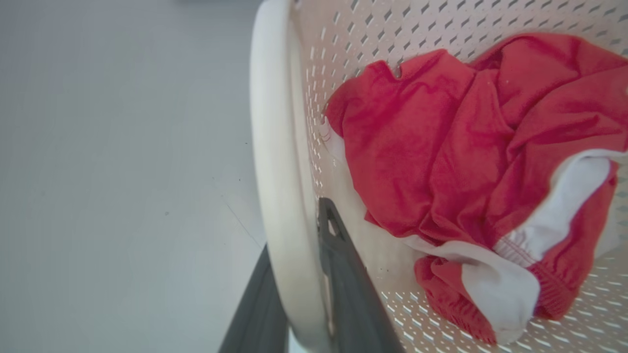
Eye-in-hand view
What is the depth value of the point at [499, 206] (cm)? Roughly is fine. Answer: Somewhere near 17 cm.
Estimate how far from the lens the point at [502, 163] is. I need it in cm. Roughly is fine. Answer: Roughly 18 cm from the viewpoint.
Now find how far the point at [499, 206] is from the point at [158, 132]. I need it in cm. Roughly is fine. Answer: Straight line: 33 cm.
Is the point at [158, 132] further away from the camera than the point at [556, 332]? Answer: Yes.
Could you estimate how much farther the point at [143, 83] is from the camera than the point at [518, 20] (cm)? Roughly is fine. Answer: Close to 8 cm.
Estimate depth: the point at [80, 183]. I need it in cm. Roughly is fine. Answer: About 27 cm from the camera.
Any idea how far the point at [502, 163] is from the point at [80, 183] (cm)? Roughly is fine. Answer: Around 42 cm.
